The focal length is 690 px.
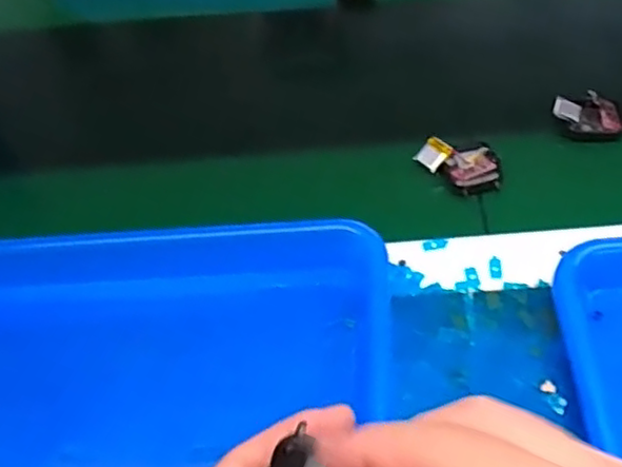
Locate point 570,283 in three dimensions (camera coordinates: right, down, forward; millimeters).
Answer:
(141, 27, 368)

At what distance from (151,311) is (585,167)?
42.8cm

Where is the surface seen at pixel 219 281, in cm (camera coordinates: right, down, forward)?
(-5.6, 2.9, 44.9)

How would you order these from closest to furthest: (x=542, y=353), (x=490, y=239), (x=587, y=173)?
(x=542, y=353), (x=490, y=239), (x=587, y=173)

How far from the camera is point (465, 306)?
0.404 metres

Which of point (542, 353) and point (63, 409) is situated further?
point (63, 409)

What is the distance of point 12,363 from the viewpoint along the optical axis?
1.505ft

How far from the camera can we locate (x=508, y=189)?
674 mm

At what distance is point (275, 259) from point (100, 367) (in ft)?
0.481

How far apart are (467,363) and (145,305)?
0.690ft

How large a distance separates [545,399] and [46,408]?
12.35 inches

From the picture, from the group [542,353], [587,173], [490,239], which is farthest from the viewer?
[587,173]

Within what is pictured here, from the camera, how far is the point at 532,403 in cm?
35.9

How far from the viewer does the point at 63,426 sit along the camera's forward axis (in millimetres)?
486

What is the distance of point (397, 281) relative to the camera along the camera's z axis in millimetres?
421

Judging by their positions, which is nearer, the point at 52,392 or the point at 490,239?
the point at 490,239

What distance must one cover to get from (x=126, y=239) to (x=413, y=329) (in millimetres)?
176

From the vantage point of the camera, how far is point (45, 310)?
452 mm

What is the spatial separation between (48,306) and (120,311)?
0.137 ft

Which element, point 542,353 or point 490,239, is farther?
point 490,239

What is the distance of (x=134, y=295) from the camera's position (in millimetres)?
461

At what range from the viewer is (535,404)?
359 mm

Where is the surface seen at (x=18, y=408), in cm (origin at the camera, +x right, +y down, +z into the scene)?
(-18.0, 10.7, 47.1)
